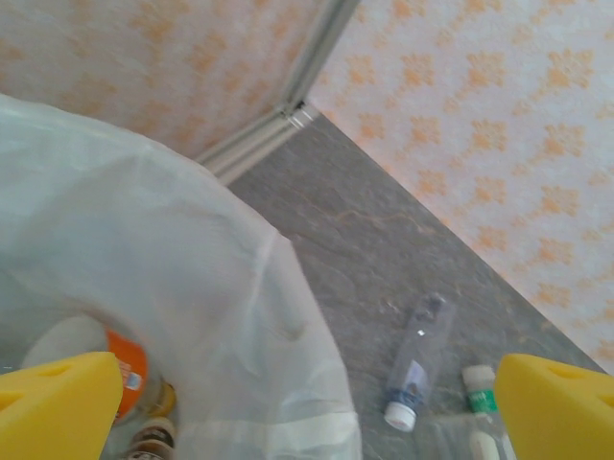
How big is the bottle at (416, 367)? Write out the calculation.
True size ≈ 17.8 cm
Opposite edges: (395, 427), (441, 297)
Size in the image = sqrt((441 - 395)^2 + (427 - 297)^2) = 138 px
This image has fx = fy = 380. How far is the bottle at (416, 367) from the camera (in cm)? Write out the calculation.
Distance from the camera = focal length * true size / size in the image = 380 * 17.8 / 138 = 49.0 cm
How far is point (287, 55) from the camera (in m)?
0.572
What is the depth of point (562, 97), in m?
0.478
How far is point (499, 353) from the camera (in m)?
0.584
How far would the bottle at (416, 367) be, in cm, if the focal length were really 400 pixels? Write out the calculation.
Distance from the camera = focal length * true size / size in the image = 400 * 17.8 / 138 = 51.6 cm
